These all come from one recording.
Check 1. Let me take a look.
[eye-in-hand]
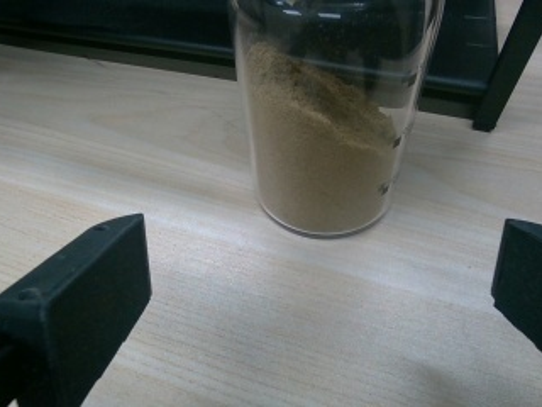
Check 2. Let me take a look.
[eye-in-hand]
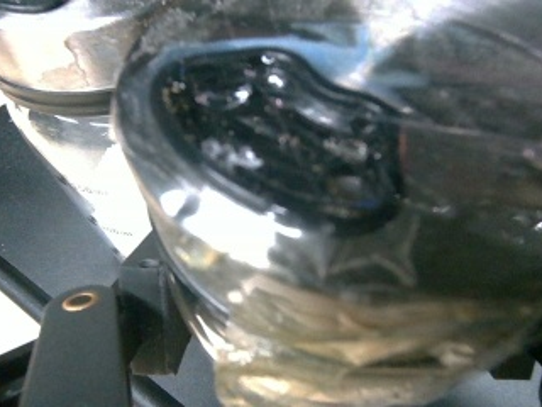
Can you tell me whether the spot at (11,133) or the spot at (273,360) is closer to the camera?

the spot at (273,360)

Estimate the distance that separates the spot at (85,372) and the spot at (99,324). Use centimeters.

1.0 centimetres

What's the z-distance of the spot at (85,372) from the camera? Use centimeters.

5.3 centimetres

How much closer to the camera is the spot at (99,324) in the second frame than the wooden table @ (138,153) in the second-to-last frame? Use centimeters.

13.2 centimetres

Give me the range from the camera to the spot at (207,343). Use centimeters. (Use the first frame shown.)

12.6 centimetres

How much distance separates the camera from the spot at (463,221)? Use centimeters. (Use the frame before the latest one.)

15.2 centimetres

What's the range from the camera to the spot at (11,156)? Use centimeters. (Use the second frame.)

22.3 centimetres

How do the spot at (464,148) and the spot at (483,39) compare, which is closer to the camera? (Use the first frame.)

the spot at (464,148)

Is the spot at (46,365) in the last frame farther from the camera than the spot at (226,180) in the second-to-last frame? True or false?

false

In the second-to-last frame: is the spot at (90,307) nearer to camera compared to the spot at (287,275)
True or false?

true

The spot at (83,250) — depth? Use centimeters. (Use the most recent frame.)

18.8 centimetres

